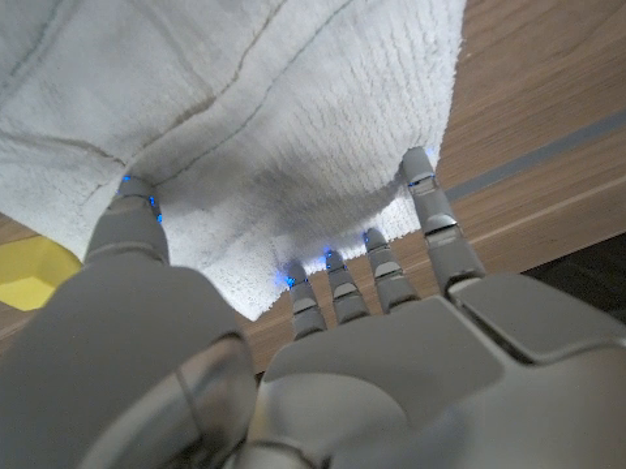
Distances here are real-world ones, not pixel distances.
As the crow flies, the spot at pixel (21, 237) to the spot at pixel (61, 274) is 0.027 m.
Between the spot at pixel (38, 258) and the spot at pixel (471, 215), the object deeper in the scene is the spot at pixel (471, 215).
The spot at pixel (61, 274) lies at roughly 0.151 m from the camera.
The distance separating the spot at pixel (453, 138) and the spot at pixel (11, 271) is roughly 0.252 m.
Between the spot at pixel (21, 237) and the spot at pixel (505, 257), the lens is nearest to the spot at pixel (21, 237).
